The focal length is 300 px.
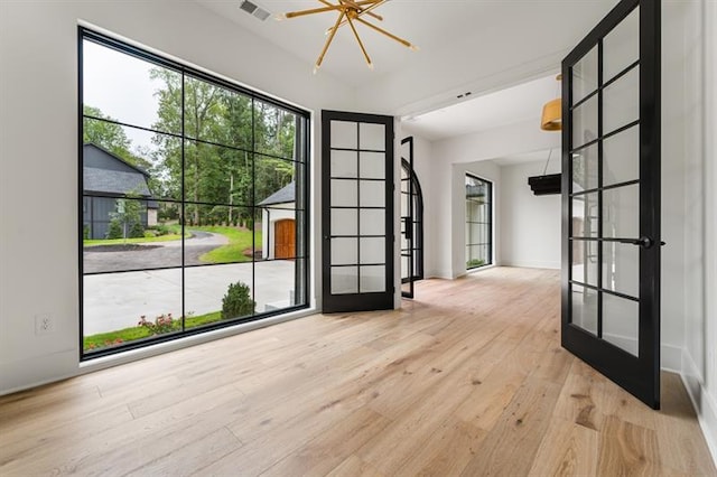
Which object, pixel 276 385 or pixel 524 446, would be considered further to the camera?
pixel 276 385

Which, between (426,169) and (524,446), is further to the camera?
(426,169)

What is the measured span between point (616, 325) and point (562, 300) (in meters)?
0.51

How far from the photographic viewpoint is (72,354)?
1.98m

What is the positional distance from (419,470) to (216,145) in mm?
2857

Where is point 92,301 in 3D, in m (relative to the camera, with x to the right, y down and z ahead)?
(-1.93, 0.46, 2.21)

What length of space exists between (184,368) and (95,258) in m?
1.03

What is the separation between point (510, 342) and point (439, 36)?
303 cm

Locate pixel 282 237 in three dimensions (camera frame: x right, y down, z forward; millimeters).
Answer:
(-866, -6, 3480)

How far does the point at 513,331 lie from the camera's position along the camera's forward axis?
9.42ft

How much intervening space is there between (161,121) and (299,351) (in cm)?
219

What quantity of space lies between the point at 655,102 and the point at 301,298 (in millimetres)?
3327

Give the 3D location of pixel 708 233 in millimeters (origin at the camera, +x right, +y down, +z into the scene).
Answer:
(1820, -26, 1580)

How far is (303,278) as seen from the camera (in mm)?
3607

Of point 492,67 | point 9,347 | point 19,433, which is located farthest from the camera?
point 492,67

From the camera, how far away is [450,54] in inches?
125

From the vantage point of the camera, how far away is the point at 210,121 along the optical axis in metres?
2.79

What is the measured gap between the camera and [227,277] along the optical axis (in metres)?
3.00

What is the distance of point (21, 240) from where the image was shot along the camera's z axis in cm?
180

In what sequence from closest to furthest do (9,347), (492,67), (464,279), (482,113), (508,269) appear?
(9,347), (492,67), (482,113), (464,279), (508,269)

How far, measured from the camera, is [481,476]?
1.16 metres

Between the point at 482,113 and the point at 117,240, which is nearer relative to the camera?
the point at 117,240

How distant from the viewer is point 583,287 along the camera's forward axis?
2223mm
